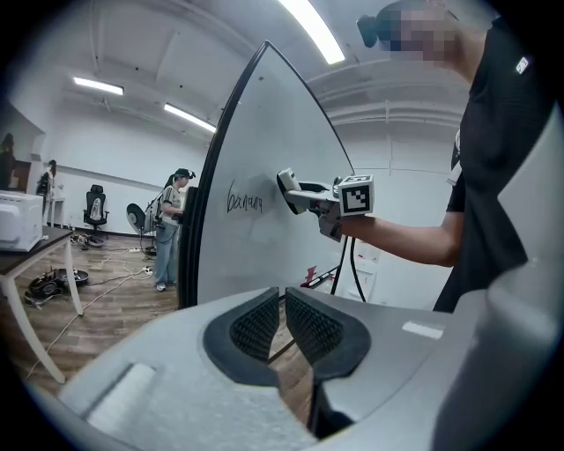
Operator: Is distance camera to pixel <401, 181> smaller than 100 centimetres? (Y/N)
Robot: N.
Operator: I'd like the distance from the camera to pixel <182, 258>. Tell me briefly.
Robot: Close to 22.3 centimetres.
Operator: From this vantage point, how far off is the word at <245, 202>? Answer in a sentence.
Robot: It's 32.1 centimetres away.
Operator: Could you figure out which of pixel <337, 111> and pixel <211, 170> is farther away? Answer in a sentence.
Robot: Pixel <337, 111> lies farther out.
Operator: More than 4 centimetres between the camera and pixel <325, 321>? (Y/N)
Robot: Y.
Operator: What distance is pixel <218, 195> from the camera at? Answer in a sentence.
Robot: It's about 26.5 centimetres away.
